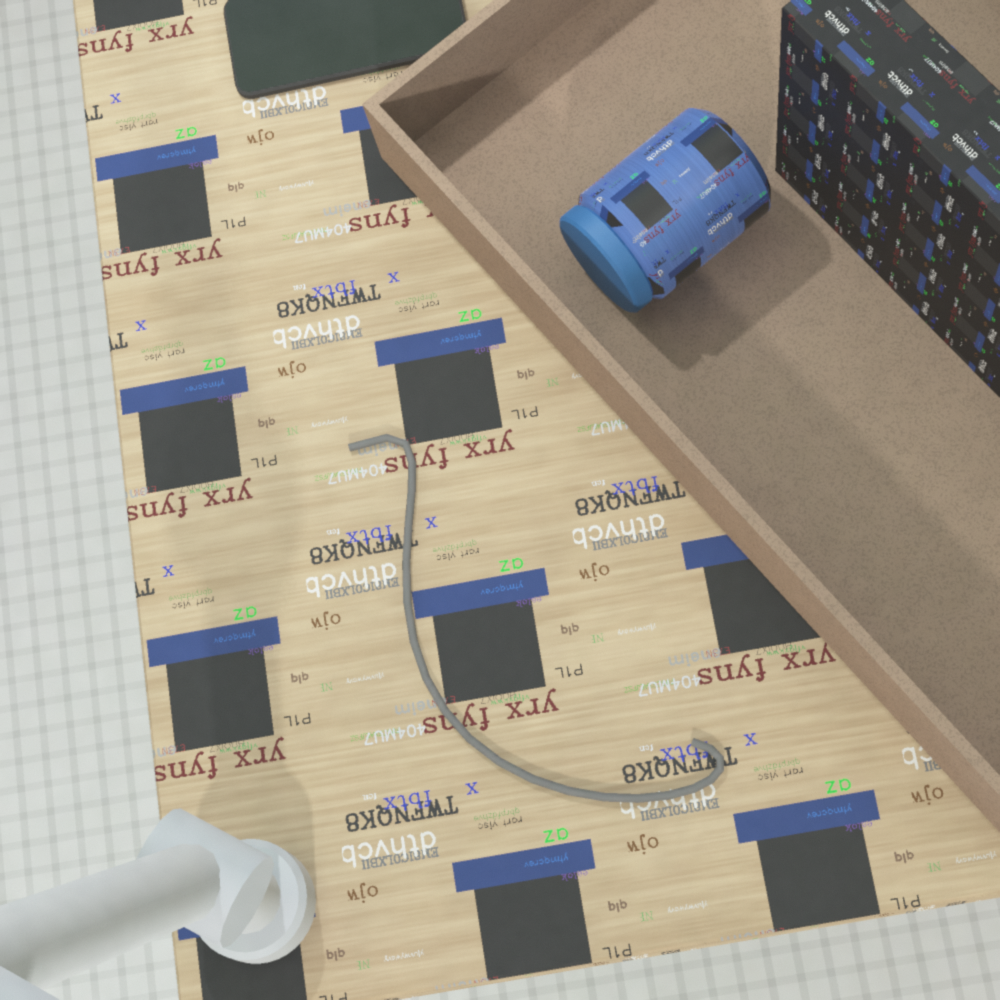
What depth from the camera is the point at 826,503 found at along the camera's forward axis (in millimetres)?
1254

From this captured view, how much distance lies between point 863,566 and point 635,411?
0.547 feet

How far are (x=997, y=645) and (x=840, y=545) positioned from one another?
110 millimetres

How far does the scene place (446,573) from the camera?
127.1 centimetres

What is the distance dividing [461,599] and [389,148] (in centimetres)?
29.3

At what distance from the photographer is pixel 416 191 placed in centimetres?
133.8

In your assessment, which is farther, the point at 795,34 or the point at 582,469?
the point at 582,469

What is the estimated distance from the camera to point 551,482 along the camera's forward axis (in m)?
1.281

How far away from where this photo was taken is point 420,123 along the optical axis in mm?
1342

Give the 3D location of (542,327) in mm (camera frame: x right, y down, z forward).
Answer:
(27, -109, 1297)

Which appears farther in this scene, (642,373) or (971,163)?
(642,373)

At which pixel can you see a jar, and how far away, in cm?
(666, 209), 123.6 cm

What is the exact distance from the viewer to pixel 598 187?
125.5cm

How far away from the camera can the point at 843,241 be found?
130.3 cm

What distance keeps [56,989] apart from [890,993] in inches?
34.05

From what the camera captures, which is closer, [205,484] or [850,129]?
[850,129]

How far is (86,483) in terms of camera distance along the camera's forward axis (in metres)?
2.326

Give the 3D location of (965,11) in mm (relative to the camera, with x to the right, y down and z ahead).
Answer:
(303, -318, 1340)
